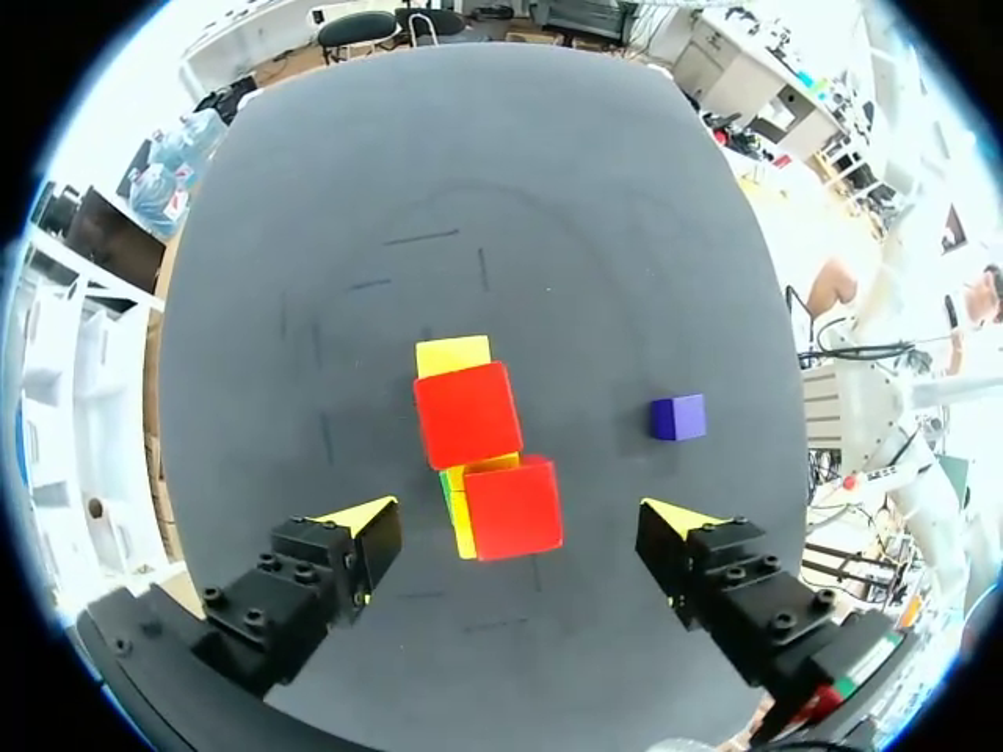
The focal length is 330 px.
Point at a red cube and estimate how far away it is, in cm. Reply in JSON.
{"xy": [467, 419], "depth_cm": 10.2}
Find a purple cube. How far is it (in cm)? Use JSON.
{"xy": [677, 415], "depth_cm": 21.0}
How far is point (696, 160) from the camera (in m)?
0.293
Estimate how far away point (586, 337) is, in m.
0.238
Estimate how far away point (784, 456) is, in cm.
25.6
